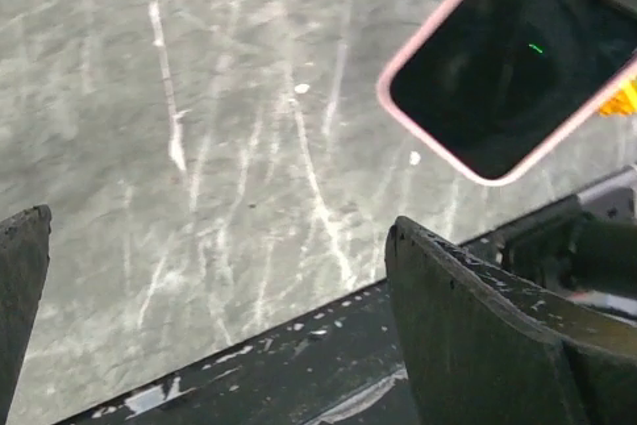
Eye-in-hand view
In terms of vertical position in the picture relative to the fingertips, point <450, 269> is further down.
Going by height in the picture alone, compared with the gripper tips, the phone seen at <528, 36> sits higher.
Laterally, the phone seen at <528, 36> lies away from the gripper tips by 12.2 cm to the right.
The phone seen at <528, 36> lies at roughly 22.9 cm from the camera.
